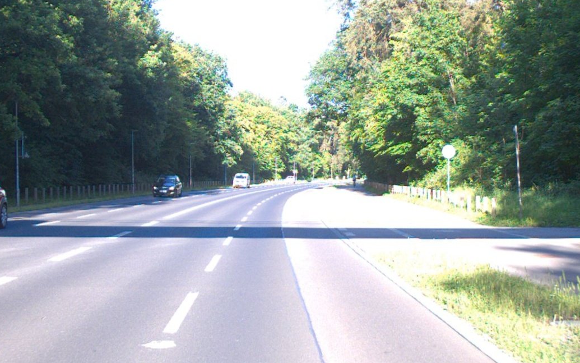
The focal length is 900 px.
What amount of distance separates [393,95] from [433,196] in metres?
17.5

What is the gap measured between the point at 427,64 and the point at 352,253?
40541 millimetres

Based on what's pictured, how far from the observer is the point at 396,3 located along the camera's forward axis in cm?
6974

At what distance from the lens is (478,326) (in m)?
9.88

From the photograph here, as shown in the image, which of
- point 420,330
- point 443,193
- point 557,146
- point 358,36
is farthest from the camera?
point 358,36

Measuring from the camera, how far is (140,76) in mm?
65074

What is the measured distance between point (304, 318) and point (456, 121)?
163ft

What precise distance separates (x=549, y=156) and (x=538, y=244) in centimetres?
1976

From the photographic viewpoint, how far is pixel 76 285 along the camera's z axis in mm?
12874

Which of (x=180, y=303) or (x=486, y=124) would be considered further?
(x=486, y=124)

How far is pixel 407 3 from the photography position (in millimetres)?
74869

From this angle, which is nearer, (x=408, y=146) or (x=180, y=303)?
(x=180, y=303)

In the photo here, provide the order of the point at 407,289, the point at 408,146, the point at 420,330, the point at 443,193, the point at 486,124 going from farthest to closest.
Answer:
the point at 408,146 → the point at 486,124 → the point at 443,193 → the point at 407,289 → the point at 420,330

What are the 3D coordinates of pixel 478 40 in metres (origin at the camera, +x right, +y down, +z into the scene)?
(13.78, -9.81, 66.02)

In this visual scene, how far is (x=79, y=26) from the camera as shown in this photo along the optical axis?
46636 mm

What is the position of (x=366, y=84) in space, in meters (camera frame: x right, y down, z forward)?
(6.38, -7.73, 75.59)

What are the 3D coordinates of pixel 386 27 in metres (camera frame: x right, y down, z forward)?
(8.30, -12.59, 77.91)

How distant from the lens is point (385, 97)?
63.3 m

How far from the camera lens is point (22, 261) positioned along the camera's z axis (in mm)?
16530

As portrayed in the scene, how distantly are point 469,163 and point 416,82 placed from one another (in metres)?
11.1

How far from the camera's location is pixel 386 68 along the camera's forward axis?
210 feet

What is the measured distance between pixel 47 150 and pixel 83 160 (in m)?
15.0

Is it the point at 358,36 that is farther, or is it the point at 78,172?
the point at 358,36
